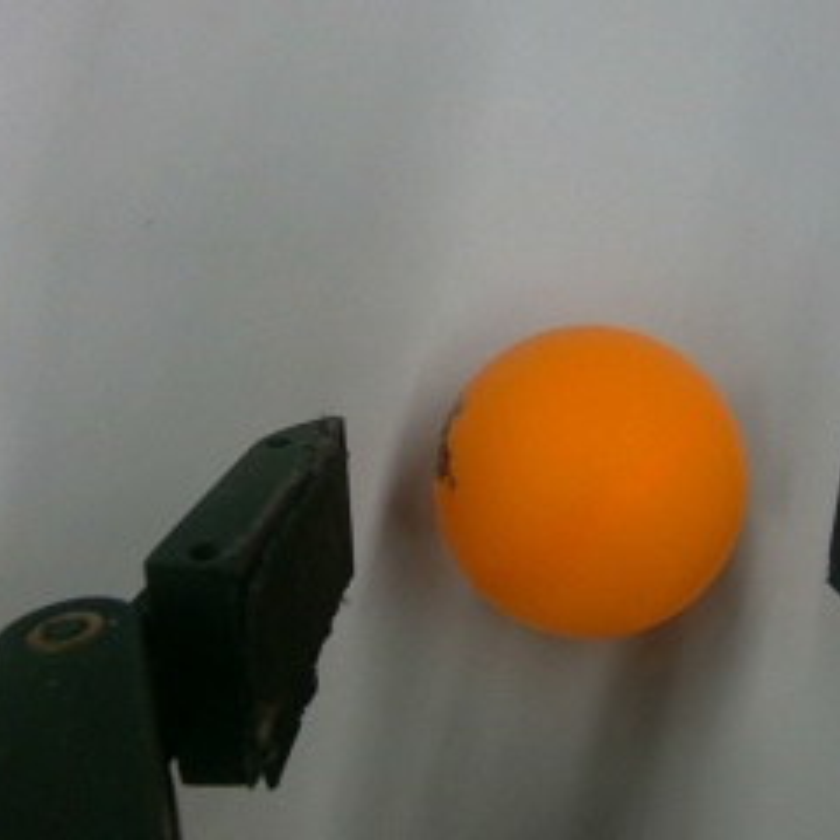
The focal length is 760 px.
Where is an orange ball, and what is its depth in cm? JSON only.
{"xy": [593, 453], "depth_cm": 8.6}
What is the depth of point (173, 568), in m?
0.062
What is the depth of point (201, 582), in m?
0.063
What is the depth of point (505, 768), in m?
0.119
